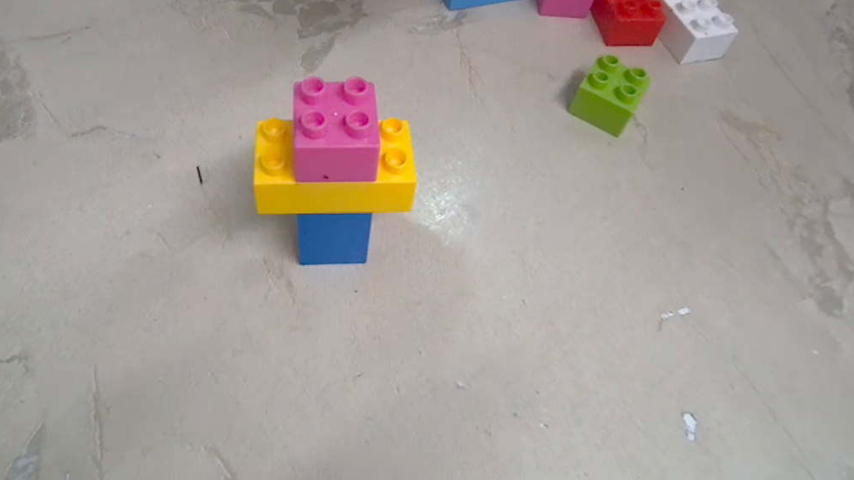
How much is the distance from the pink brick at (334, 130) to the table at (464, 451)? 125 millimeters
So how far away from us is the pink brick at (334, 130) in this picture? 205 millimeters
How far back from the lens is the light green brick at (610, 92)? 309 millimeters
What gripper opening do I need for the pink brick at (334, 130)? 30 millimeters
